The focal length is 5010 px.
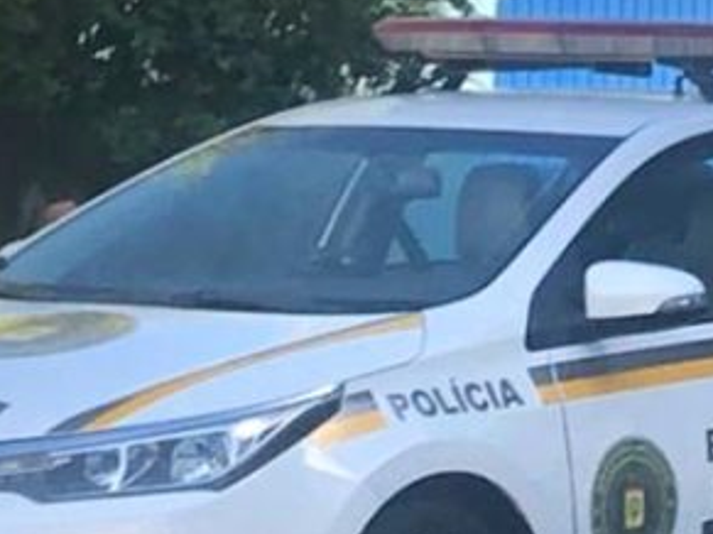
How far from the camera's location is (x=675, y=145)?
11.6 m

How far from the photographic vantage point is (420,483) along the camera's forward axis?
10.3 meters

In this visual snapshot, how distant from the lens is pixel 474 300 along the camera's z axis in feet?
35.4

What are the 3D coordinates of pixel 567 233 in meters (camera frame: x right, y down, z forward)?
(0.47, -0.07, 11.13)

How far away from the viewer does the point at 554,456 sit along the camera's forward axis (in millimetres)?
10707

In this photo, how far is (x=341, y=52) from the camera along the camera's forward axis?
17401 mm

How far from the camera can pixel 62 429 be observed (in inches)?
393

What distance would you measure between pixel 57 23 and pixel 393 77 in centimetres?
118

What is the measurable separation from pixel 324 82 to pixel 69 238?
558cm

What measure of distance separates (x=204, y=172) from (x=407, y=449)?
194 cm

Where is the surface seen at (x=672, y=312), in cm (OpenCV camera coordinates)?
(71, 10, 1122)

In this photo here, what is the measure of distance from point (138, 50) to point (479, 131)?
5.52 metres

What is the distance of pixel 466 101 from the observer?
12200 millimetres

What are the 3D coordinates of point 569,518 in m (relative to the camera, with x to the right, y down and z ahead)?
(0.46, 0.54, 10.74)

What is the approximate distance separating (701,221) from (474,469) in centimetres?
139

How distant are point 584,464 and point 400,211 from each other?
37.3 inches

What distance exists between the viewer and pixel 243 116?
1730 centimetres

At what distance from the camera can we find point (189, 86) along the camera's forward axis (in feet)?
56.9
